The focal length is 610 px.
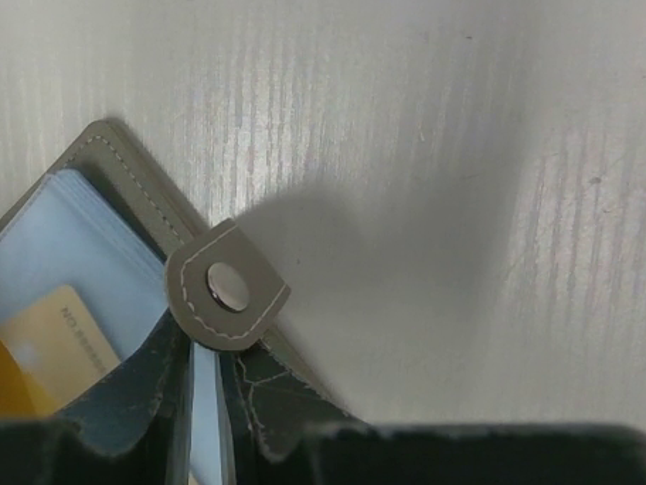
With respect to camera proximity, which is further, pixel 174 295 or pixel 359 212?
pixel 359 212

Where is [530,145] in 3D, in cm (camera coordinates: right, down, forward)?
(4.0, -1.9, 13.0)

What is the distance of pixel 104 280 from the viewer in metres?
0.153

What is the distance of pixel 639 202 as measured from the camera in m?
0.128

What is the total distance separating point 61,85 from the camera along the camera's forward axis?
14.9cm

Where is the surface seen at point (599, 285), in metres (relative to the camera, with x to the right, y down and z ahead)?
(0.054, 0.009, 0.134)

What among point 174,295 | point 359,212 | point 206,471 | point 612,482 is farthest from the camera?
point 206,471

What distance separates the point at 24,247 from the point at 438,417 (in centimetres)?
11.6

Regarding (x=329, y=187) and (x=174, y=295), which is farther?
(x=329, y=187)

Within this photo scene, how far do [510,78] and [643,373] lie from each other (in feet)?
0.214

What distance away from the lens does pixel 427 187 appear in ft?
0.446

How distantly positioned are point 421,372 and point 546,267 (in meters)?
0.036

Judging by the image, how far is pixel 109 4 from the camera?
0.462 feet

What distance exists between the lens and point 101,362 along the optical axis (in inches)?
6.18

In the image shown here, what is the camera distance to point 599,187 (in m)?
0.129

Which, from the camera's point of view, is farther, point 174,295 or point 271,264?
point 271,264

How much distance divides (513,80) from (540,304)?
0.151ft

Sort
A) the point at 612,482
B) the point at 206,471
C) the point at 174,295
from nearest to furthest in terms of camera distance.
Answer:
1. the point at 612,482
2. the point at 174,295
3. the point at 206,471

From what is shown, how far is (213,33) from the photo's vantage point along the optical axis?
137mm

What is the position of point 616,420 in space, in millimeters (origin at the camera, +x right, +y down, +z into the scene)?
(60, 37, 140)

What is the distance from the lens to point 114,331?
0.155 meters

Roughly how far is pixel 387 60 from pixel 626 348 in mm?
76

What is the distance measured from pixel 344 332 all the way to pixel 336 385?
0.047 feet
